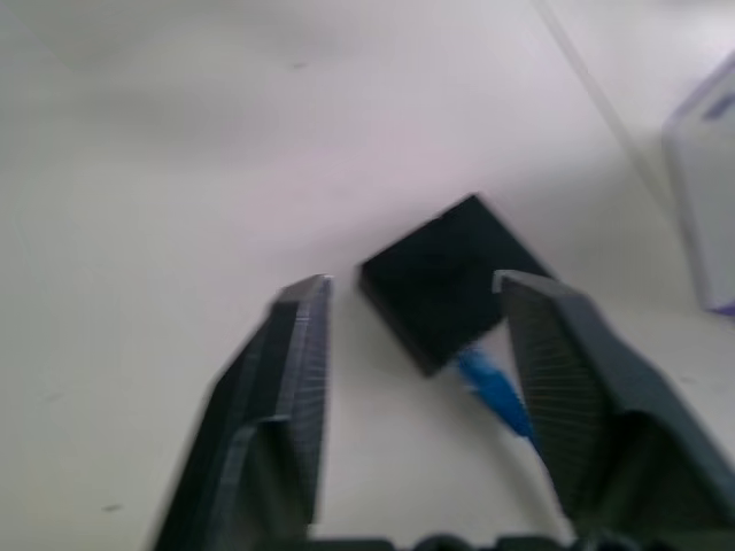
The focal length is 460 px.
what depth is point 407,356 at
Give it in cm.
Approx. 14.8 centimeters.
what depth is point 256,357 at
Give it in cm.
Approx. 6.9 centimeters.
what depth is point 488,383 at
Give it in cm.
Approx. 14.5 centimeters.
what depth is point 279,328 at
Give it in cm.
Approx. 7.4 centimeters.
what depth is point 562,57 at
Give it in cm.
Approx. 22.1 centimeters.
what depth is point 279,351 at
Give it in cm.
Approx. 7.0 centimeters.
